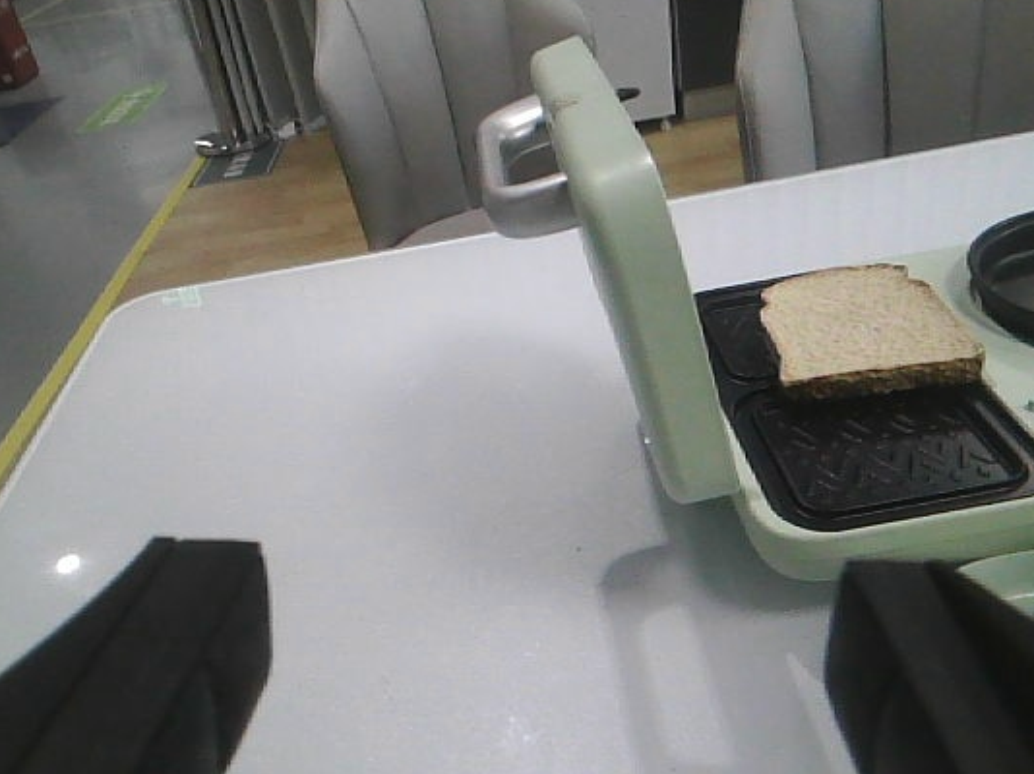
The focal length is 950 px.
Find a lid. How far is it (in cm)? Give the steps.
Position in the image: (601, 149)
Edges: (597, 282), (681, 256)
Size in the image = sqrt((681 - 597)^2 + (282 - 256)^2) = 88 px
Real size: about 3.4 cm
Distance = focal length * real size / size in the image = 950 * 3.4 / 88 = 36.7 cm
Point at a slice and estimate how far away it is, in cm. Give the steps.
Position in the image: (851, 329)
Edges: (771, 339), (958, 320)
Size in the image = sqrt((958 - 771)^2 + (339 - 320)^2) = 188 px
Real size: about 10.3 cm
Distance = focal length * real size / size in the image = 950 * 10.3 / 188 = 52.0 cm
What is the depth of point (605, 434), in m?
0.624
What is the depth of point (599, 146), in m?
0.376
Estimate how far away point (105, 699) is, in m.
0.079
